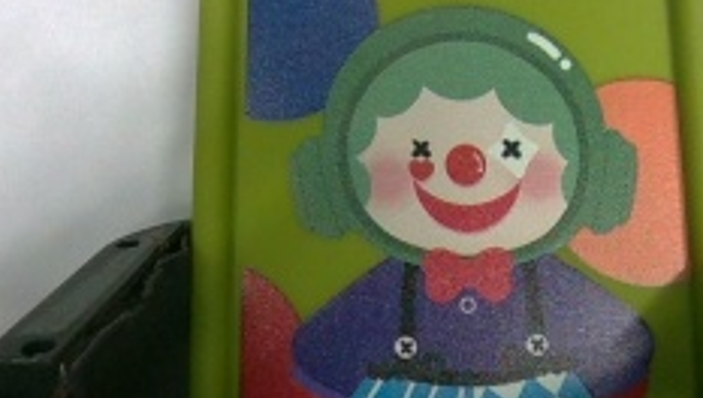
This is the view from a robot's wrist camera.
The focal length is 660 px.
How far is point (466, 254) from where the picture was taken? Answer: About 0.08 meters from the camera.
please estimate depth for the green phone case seen at (466, 254) Answer: Roughly 0.08 meters.
What is the true 3D distance from the green phone case seen at (466, 254) to point (348, 372)? Answer: The distance is about 0.02 meters.
Tell me which of point (104, 131) and point (623, 381) is more distant from the lens. Answer: Point (104, 131), by depth.
Tell me the distance from the camera to point (574, 10). Answer: The depth is 0.08 meters.
From this vantage point, how far off is point (348, 372)? Answer: 0.08 meters from the camera.
